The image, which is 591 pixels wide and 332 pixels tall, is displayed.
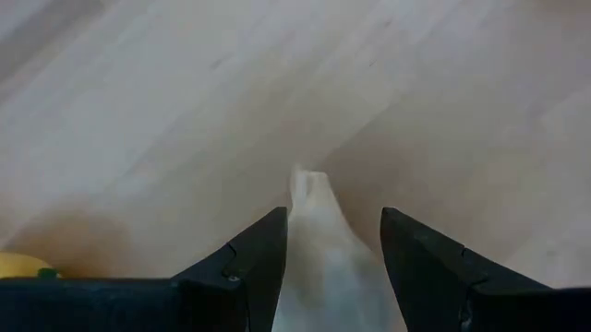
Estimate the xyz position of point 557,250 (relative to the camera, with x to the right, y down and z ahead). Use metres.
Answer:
(0.126, 0.040, 0.145)

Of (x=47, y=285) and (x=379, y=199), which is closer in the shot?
(x=47, y=285)

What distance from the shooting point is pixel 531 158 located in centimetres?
13.2

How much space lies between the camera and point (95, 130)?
0.114 metres

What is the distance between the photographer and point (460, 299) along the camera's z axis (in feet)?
0.188

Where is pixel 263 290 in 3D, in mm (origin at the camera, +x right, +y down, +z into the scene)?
(-9, 30, 74)

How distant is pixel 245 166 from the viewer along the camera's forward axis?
12.2 centimetres

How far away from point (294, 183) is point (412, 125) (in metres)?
0.055

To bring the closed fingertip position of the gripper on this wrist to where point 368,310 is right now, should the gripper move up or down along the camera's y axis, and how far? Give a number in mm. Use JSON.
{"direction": "down", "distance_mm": 42}

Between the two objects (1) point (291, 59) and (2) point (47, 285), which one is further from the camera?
(1) point (291, 59)

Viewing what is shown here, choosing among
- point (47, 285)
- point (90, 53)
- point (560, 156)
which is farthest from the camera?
point (560, 156)

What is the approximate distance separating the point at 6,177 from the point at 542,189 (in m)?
0.227

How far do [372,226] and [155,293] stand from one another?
0.111 metres

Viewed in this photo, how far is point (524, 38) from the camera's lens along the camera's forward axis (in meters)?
0.119

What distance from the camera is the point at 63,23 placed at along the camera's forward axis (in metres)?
0.105

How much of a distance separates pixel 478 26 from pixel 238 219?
12.4cm

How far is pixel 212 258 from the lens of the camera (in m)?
0.066

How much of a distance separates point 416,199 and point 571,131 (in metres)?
0.074

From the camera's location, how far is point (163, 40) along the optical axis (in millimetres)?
109

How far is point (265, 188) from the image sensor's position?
125mm

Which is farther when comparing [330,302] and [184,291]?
[330,302]

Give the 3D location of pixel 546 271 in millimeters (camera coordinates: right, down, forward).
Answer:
(123, 51, 147)

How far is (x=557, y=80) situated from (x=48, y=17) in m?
0.198

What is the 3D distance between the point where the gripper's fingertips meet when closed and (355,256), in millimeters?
28

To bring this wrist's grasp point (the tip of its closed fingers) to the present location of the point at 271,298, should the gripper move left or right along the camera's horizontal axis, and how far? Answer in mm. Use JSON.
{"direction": "left", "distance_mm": 18}

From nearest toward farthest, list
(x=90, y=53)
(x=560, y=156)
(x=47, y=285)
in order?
(x=47, y=285)
(x=90, y=53)
(x=560, y=156)

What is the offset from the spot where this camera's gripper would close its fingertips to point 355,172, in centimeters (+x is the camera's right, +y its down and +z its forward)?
(1.4, -1.8, 1.7)
